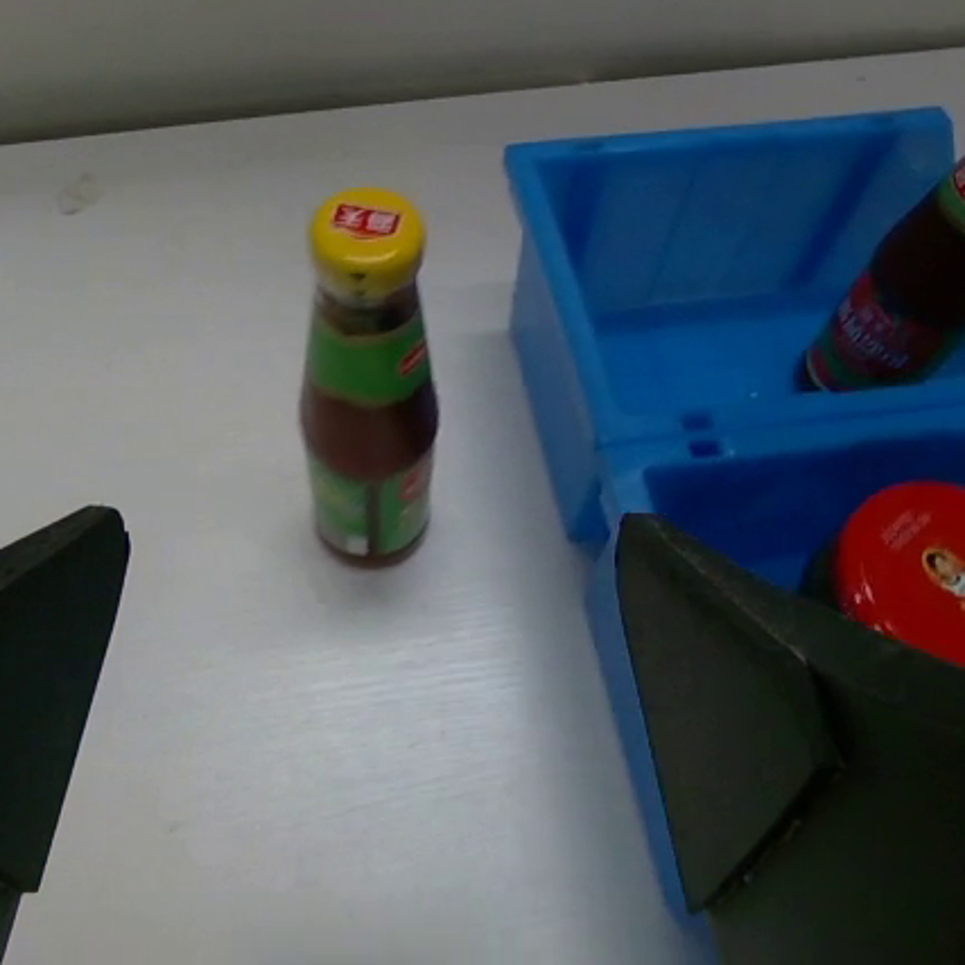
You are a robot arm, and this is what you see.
remaining gripper advance to the slim dark bottle at [948, 263] (cm) ... 19
remaining gripper advance to the round reddish lid at [943, 570] (cm) ... 5
left/right shift for the round reddish lid at [943, 570] (cm; positive means right) ... 16
the slim dark bottle at [948, 263] lateral side relative to the gripper ... right
